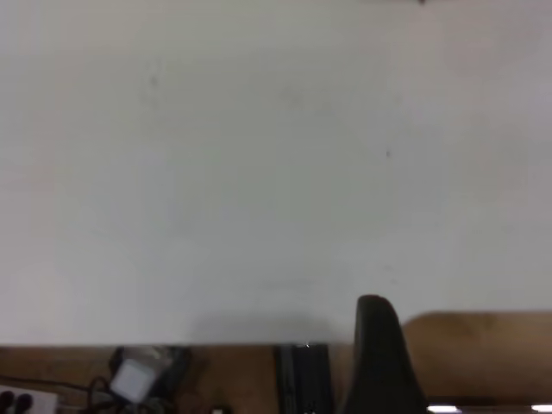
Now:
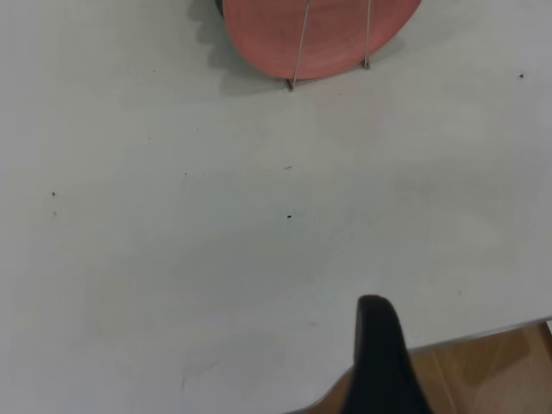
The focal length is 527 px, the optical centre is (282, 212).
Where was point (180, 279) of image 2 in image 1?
[268, 196]
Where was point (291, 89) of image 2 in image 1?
[422, 2]
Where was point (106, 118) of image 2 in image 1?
[216, 0]
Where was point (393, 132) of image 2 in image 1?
[526, 76]
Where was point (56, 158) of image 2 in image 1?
[161, 38]
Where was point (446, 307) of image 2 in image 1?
[527, 281]
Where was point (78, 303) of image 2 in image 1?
[169, 198]
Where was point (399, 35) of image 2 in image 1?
out of view
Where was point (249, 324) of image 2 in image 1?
[327, 255]
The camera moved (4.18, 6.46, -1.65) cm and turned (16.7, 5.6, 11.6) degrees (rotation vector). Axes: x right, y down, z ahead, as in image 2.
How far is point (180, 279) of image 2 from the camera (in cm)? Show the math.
Match in image 1: (268, 196)
Lens distortion: small
Without the rotation = (268, 196) rotated by (-16.7, -5.6, -11.6) degrees = (228, 361)
Parallax in y = 361 − 279 = 82 px
Pixels from centre = 361 − 212 = 149 px
Depth = (focal length × move down − pixels from centre × move ahead) ÷ parallax = (527 × 6.46 − 149 × (-1.65)) ÷ 82 = (3404.42 − (-245.85)) ÷ 82 = 3650.27 ÷ 82 = 44.5 cm
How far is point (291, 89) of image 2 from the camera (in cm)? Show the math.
Match in image 1: (422, 2)
Lens distortion: small
Without the rotation = (422, 2) rotated by (-16.7, -5.6, -11.6) degrees = (334, 151)
Parallax in y = 151 − 89 = 62 px
Pixels from centre = 151 − 212 = -61 px
Depth = (focal length × move down − pixels from centre × move ahead) ÷ parallax = (527 × 6.46 − (-61) × (-1.65)) ÷ 62 = (3404.42 − 100.65) ÷ 62 = 3303.77 ÷ 62 = 53.3 cm
